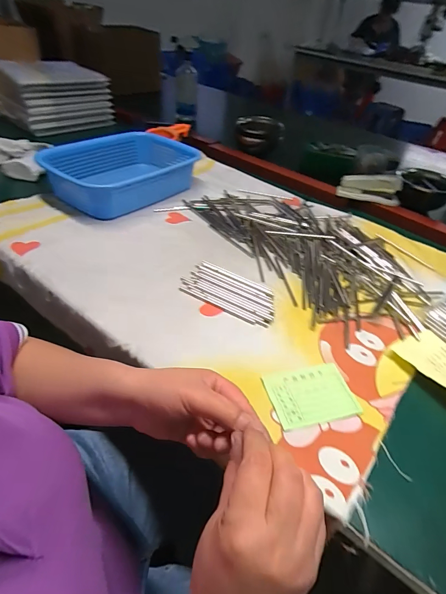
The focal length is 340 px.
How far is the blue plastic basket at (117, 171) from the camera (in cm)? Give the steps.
Endpoints: (51, 188), (200, 157)
Physical span ≈ 31.2 cm
Apparent span = √((200 - 51)² + (188 - 157)²) = 152 px
Distance = focal length · physical span / apparent span = 340 · 31.2 / 152 = 69.8 cm
